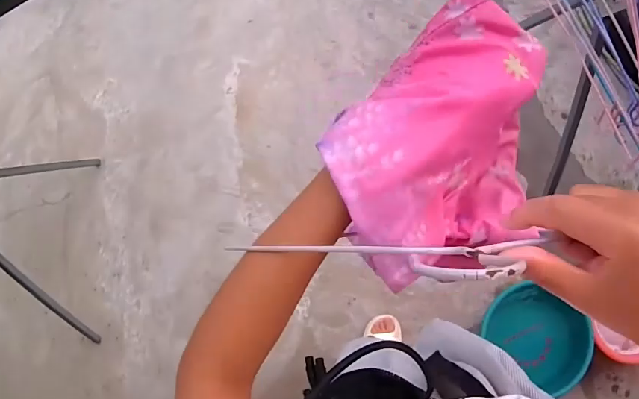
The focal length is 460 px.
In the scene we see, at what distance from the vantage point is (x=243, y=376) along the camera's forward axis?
305 mm

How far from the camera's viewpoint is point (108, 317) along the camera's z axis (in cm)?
152.8

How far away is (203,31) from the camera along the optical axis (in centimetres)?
178.4

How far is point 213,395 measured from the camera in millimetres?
285

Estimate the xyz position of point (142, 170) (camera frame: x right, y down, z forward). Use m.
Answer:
(-0.664, -0.115, 1.625)

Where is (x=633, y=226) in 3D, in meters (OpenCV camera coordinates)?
(0.149, 0.011, 0.182)

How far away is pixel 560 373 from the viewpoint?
1.131 meters

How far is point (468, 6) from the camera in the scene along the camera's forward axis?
314 millimetres

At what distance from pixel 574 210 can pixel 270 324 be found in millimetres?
217

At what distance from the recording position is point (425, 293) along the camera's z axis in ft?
4.511

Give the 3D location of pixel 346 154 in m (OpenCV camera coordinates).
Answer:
(0.017, -0.030, 0.304)

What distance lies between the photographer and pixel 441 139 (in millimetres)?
294

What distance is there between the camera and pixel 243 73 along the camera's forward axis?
1.651 meters

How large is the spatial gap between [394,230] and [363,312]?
1113mm

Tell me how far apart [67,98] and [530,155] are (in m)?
1.969
